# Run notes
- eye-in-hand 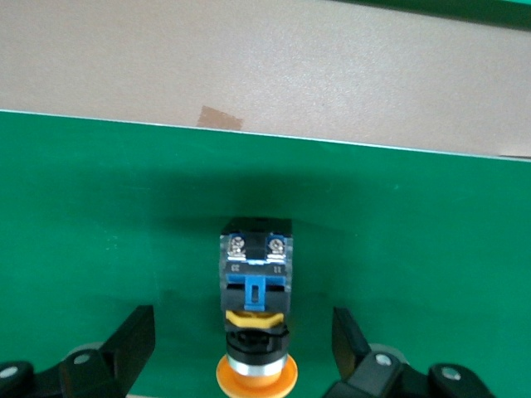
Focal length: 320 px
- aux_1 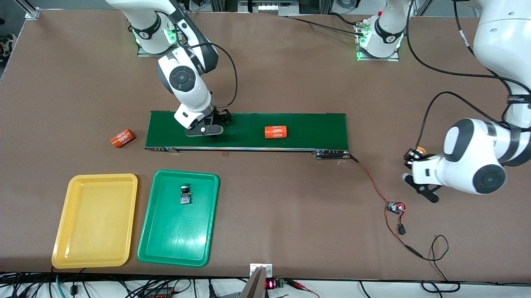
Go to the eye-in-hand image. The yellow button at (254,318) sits 0.13 meters from the camera.
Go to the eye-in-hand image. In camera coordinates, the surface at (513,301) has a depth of 0.16 meters.
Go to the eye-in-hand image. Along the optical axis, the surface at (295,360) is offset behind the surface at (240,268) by 0.04 meters.
